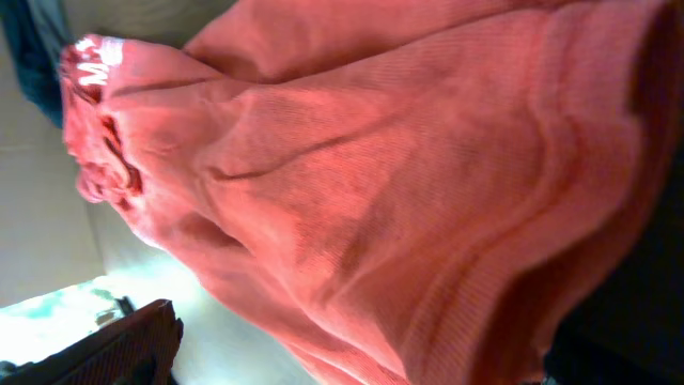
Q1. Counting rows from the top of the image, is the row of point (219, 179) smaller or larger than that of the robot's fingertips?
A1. smaller

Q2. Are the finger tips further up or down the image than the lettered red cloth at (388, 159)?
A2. down

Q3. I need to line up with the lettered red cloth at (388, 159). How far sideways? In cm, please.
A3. right 1.3

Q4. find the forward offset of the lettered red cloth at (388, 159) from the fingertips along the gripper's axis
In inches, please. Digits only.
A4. 0.7

